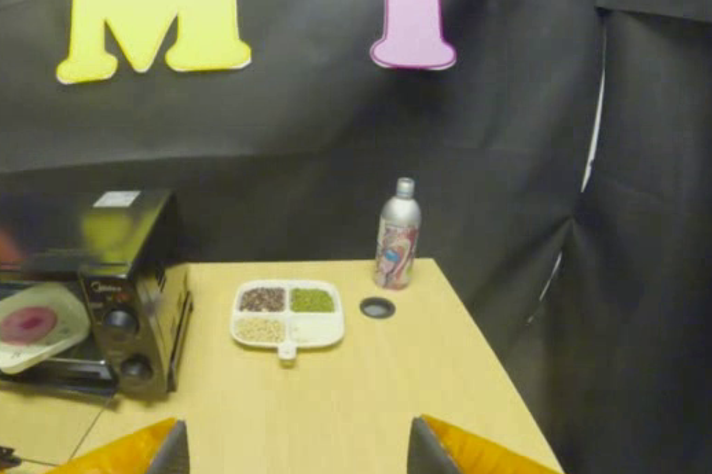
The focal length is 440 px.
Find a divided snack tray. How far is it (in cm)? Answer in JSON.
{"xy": [278, 324], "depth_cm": 59.2}
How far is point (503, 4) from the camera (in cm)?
65.8
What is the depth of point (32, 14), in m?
0.602
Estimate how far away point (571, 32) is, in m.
0.676
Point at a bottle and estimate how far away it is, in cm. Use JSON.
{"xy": [400, 217], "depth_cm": 64.0}
